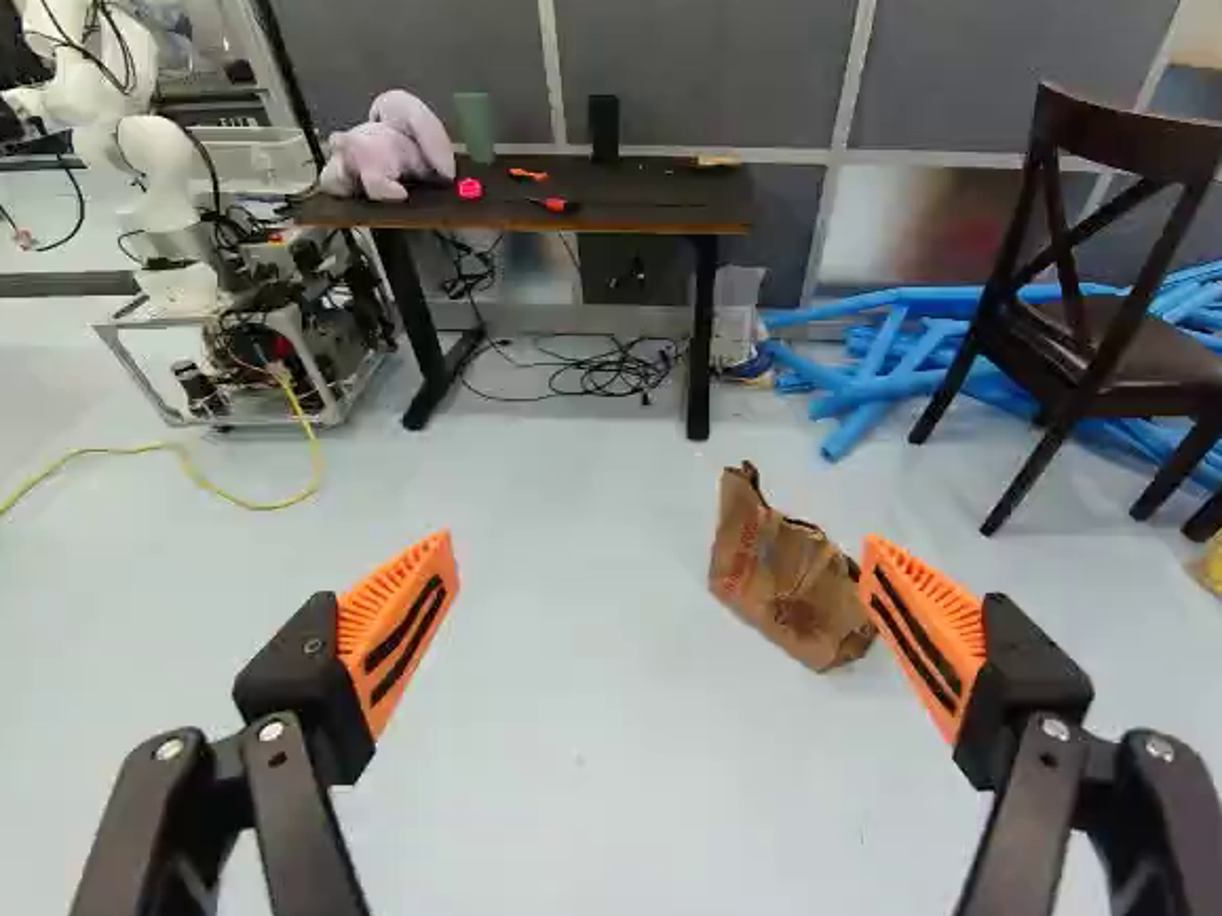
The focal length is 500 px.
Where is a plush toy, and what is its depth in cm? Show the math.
Position in the image: (389, 146)
Endpoints: (386, 91), (386, 201)
Size in the image = 201 - 91 = 110 px
Actual size ~ 26.9 cm
Distance = focal length * actual size / size in the image = 500 * 26.9 / 110 = 122.3 cm
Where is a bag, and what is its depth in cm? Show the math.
Position in the image: (777, 573)
Endpoints: (716, 515), (864, 653)
Size in the image = sqrt((864 - 716)**2 + (653 - 515)**2) = 202 px
Actual size ~ 37.9 cm
Distance = focal length * actual size / size in the image = 500 * 37.9 / 202 = 93.8 cm
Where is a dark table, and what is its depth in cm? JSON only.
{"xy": [693, 193], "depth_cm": 129.6}
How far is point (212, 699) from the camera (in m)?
0.95
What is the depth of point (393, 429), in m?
1.56
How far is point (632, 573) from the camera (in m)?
1.18
